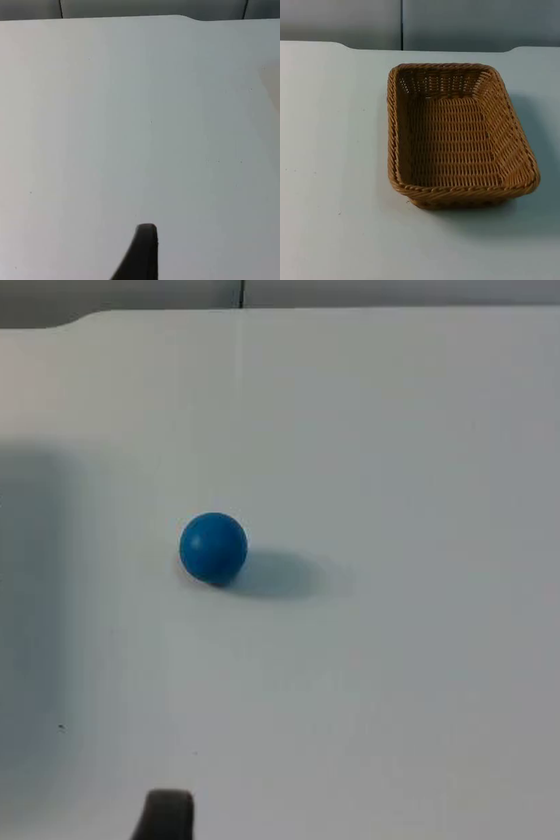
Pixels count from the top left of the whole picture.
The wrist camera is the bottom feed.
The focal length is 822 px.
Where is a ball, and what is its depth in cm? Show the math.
Pixel: (212, 546)
Opposite edges: (197, 579), (229, 515)
Span in the image = sqrt((229 - 197)^2 + (579 - 515)^2) = 72 px
Physical span: about 4.2 cm
Depth = focal length * physical span / span in the image = 822 * 4.2 / 72 = 48.0 cm
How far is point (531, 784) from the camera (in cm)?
41.9
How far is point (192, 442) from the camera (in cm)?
58.7
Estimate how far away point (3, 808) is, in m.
0.404
